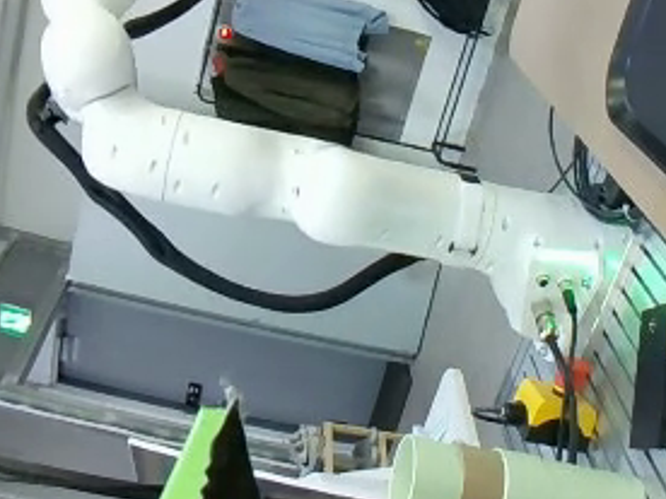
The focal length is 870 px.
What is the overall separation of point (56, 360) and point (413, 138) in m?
2.382

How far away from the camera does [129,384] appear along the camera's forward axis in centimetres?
513.8

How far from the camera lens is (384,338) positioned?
4930mm

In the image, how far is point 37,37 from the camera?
439.9 centimetres

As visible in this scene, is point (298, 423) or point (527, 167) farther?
point (298, 423)

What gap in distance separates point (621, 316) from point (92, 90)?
653 millimetres

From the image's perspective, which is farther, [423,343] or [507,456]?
[423,343]

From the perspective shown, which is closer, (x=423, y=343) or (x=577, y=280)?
(x=577, y=280)

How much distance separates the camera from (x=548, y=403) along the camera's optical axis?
960mm

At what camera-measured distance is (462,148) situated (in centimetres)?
457.7

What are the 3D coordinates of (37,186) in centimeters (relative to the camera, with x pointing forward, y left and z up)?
(478.3, 168.7, 32.9)

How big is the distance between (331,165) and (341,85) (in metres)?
3.130

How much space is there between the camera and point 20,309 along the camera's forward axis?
4.780 meters

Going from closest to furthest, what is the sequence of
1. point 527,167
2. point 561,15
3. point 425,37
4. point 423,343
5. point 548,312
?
point 561,15, point 548,312, point 527,167, point 425,37, point 423,343

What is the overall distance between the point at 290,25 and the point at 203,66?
1.973 feet

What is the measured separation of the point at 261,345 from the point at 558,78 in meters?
4.212

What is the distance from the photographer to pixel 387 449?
3653 mm

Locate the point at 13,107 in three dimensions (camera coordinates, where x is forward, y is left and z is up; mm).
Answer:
(4580, 1781, 746)

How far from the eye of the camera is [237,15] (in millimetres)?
3987

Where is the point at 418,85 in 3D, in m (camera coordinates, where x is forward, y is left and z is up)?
(4.406, -0.431, 0.838)

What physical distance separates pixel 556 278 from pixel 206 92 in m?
3.551

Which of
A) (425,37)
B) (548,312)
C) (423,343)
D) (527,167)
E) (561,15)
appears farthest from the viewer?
(423,343)

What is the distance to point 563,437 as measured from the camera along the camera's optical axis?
961mm
